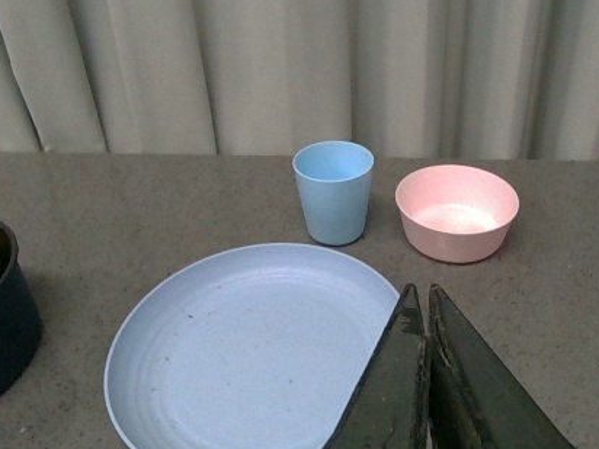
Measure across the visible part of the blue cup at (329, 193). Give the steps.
Actual size ≈ 6.6 cm
Edge pixels: (300, 193), (370, 193)
Size in pixels = 370 - 300 = 70 px
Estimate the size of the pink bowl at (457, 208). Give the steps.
Actual size ≈ 11.2 cm
Edge pixels: (401, 213), (515, 213)
Size in pixels = 515 - 401 = 114 px
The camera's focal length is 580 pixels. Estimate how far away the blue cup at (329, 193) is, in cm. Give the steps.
Distance from the camera = focal length * actual size / size in pixels = 580 * 6.6 / 70 = 54.7 cm
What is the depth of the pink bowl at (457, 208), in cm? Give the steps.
Distance from the camera = focal length * actual size / size in pixels = 580 * 11.2 / 114 = 57.0 cm
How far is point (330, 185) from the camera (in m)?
0.525
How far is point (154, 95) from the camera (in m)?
0.690
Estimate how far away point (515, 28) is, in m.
0.655
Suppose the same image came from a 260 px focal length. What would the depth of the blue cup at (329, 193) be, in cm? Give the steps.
Distance from the camera = focal length * actual size / size in pixels = 260 * 6.6 / 70 = 24.5 cm
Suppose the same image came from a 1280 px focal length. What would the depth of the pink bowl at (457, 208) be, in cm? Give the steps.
Distance from the camera = focal length * actual size / size in pixels = 1280 * 11.2 / 114 = 125.8 cm
